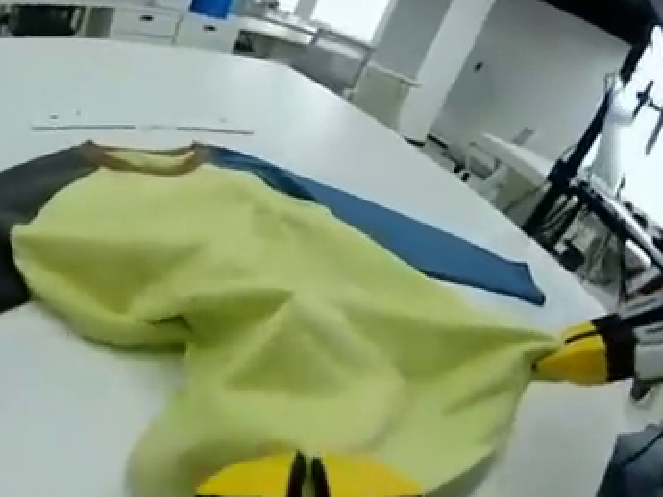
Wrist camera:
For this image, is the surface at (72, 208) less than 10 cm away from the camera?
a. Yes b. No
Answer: b
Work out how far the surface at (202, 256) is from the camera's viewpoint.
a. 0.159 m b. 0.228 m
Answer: b
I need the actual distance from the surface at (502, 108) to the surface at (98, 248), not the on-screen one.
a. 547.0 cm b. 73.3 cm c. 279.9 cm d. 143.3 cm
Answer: a
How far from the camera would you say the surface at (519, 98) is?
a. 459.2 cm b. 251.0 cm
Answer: a
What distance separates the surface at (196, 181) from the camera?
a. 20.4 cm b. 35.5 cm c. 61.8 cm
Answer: b
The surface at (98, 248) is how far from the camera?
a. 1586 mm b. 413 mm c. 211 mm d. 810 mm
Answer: c
